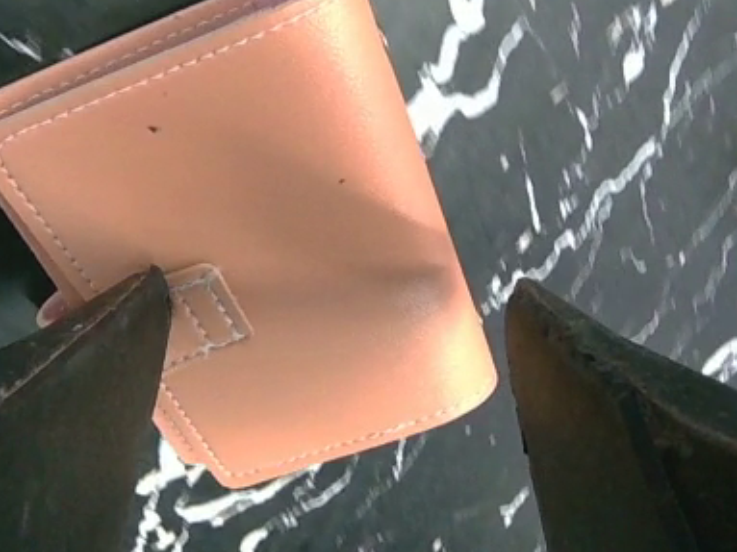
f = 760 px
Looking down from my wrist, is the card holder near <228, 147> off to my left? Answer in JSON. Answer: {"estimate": true}
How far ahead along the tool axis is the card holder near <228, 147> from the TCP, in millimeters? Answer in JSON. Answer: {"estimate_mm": 9}
